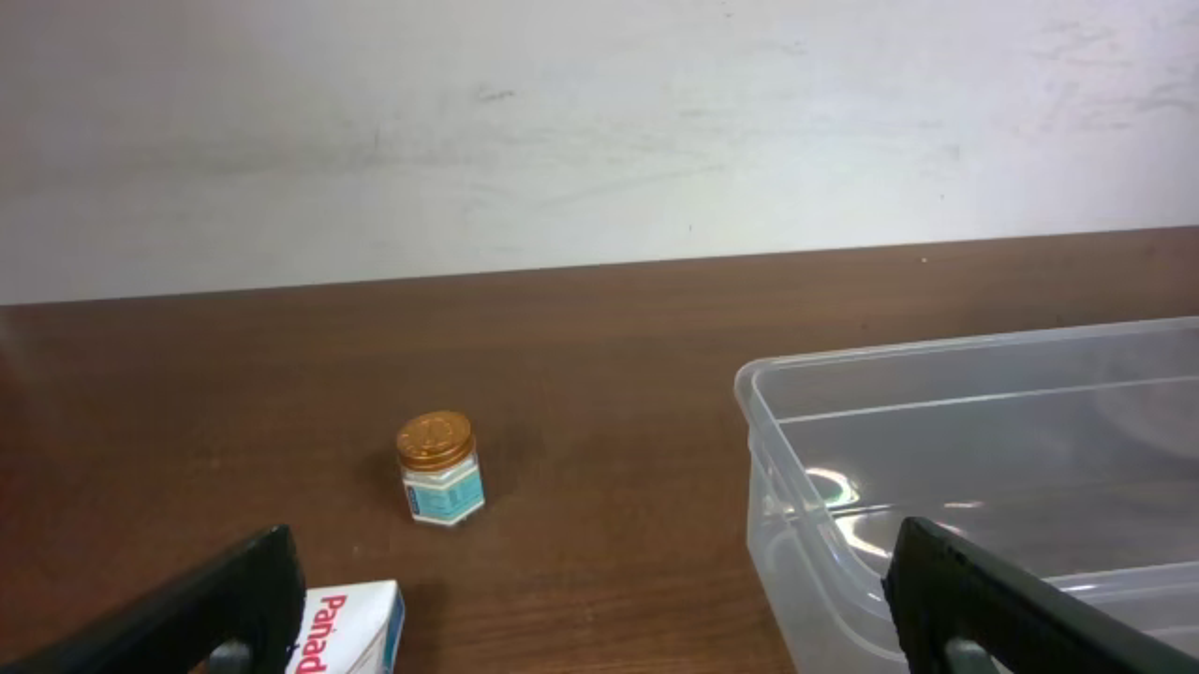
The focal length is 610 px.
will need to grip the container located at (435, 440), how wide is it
3.7 centimeters

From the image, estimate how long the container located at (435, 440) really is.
5.9 centimeters

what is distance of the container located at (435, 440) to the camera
30.8 centimeters

